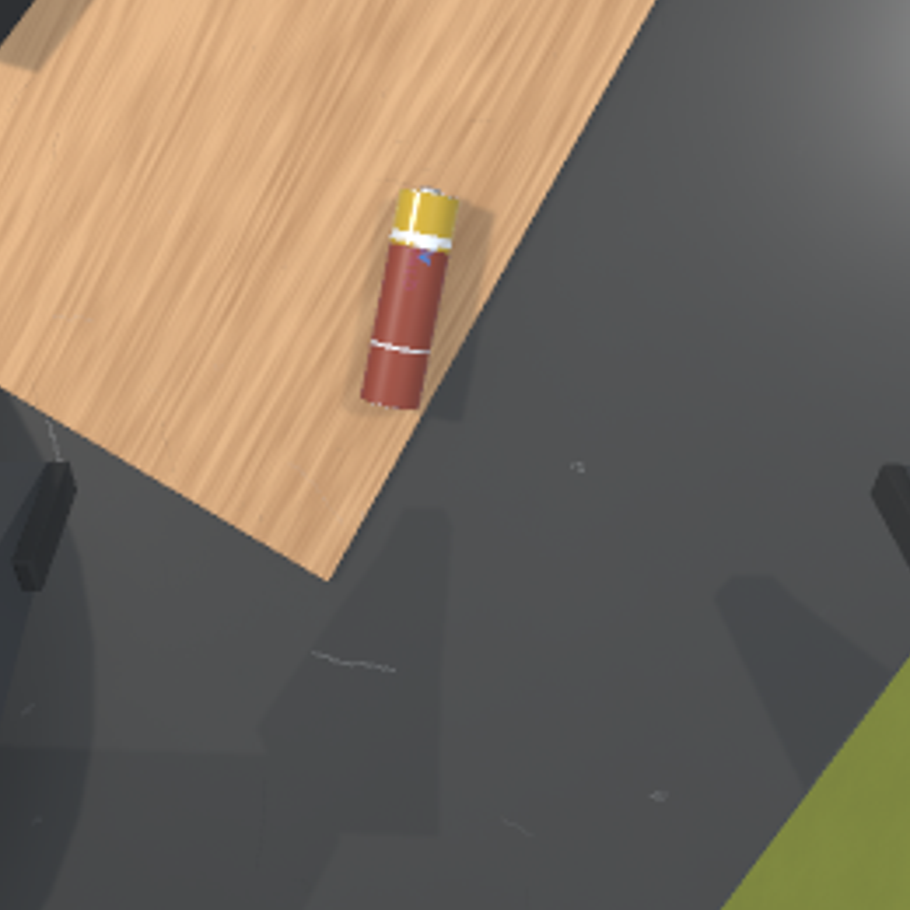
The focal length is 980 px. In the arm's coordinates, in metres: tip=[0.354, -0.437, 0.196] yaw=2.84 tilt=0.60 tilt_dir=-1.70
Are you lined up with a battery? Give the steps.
Battery: at (411, 299)
Going straight down, the gripper lands at: (489, 378)
Gap right in the image: about -0.016 m
Gap up in the image: about 0.019 m
Image right, in the arm's axes = (cos(yaw), sin(yaw)) = (cos(2.84), sin(2.84)) = (-0.955, 0.297)
Image up, in the arm's axes = (-sin(yaw), cos(yaw)) = (-0.297, -0.955)
Move = gap right * image right + gap up * image up = -0.016 * (-0.955, 0.297) + 0.019 * (-0.297, -0.955) = (0.010, -0.023) m
New position = tip + move = (0.354, -0.437) + (0.010, -0.023) = (0.364, -0.460) m
Distance to move = sqrt(0.010^2 + (-0.023)^2) = 0.025 m
Lined up (within 0.02 m)? 0.025 >= 0.02, so no
